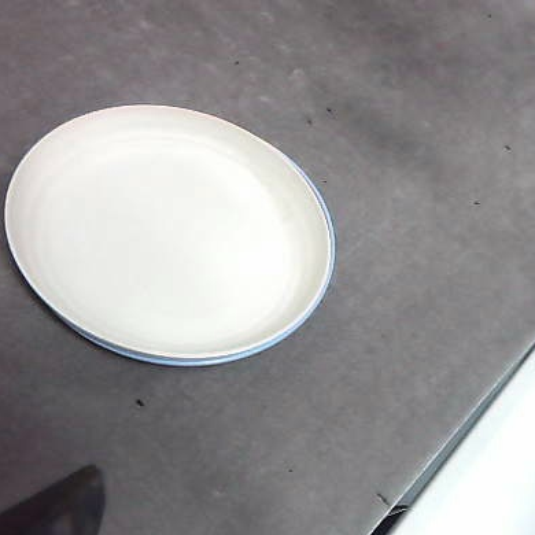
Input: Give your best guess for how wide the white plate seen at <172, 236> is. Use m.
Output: around 0.214 m
